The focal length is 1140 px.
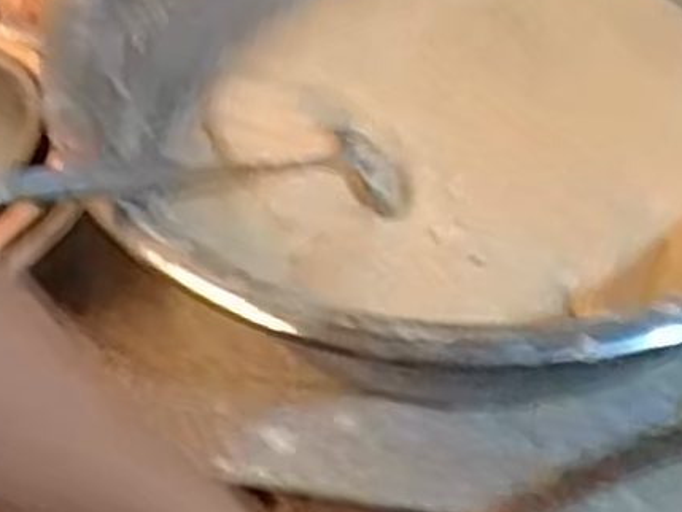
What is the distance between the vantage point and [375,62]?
965 millimetres

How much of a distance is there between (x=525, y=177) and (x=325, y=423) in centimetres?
26.0

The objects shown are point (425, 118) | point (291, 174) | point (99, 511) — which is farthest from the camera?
point (425, 118)

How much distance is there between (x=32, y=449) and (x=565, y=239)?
0.49 metres

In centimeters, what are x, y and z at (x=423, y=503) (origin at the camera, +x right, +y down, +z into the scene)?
(5.6, 16.5, 75.2)

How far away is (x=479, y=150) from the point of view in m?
0.91

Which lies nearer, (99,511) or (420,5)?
(99,511)

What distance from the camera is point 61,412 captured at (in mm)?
436

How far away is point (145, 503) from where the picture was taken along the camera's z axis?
46.0cm

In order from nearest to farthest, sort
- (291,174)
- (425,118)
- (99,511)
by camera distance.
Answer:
(99,511)
(291,174)
(425,118)

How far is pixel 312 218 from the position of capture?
826mm

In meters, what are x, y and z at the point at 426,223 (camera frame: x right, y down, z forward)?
(0.066, -0.024, 0.854)

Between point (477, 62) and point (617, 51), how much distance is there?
126mm

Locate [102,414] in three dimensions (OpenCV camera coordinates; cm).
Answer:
(-8.8, 6.0, 43.7)

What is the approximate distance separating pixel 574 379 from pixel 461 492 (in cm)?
11.3

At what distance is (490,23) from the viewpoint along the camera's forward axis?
97.0 cm

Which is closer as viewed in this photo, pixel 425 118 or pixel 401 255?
pixel 401 255

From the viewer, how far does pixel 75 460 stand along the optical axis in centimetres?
45.1

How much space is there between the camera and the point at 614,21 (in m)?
0.99

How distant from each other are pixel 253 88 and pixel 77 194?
1.047 ft

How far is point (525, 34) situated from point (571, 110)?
8.4 centimetres

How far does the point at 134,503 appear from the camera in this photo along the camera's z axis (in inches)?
18.10

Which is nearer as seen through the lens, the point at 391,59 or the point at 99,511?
the point at 99,511
